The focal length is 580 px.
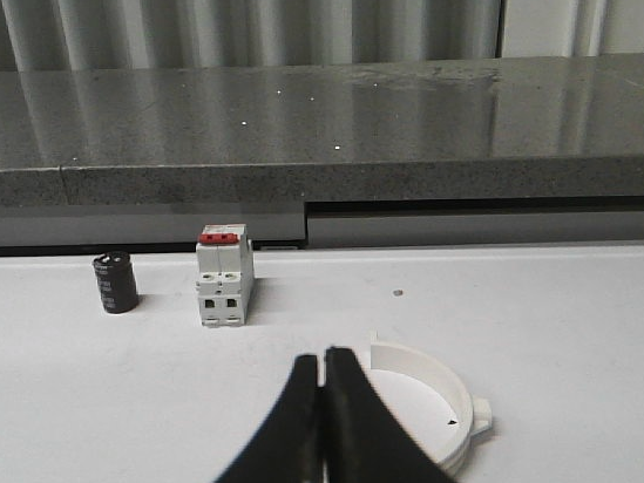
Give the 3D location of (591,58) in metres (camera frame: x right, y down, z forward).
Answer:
(0.478, -0.325, 1.032)

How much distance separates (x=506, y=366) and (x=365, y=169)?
0.220 metres

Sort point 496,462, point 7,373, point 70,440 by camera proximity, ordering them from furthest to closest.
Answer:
1. point 7,373
2. point 70,440
3. point 496,462

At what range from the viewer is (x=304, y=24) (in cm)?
107.9

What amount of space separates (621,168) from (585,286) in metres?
0.117

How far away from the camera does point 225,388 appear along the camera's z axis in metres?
0.407

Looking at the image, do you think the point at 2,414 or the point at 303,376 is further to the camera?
the point at 2,414

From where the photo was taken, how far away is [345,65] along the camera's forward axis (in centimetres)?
106.0

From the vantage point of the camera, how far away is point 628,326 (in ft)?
1.504

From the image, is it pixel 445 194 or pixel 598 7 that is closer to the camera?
pixel 445 194

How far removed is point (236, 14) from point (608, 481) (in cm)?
98.3

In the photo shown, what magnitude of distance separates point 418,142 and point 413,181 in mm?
66

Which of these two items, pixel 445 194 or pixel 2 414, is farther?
pixel 445 194

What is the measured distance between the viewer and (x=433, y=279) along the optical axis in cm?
53.5

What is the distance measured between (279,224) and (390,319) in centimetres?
16.5

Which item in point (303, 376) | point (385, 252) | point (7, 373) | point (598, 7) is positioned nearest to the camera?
point (303, 376)

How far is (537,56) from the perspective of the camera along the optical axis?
105.9 centimetres

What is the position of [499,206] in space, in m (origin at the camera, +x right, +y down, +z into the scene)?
(0.179, -0.035, 0.586)

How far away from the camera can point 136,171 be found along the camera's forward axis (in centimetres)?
54.8

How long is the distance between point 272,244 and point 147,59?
25.61 inches

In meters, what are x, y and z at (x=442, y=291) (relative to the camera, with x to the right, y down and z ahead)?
(0.108, 0.044, 0.515)

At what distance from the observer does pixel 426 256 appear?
0.576m

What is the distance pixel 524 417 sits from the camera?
37.2 centimetres
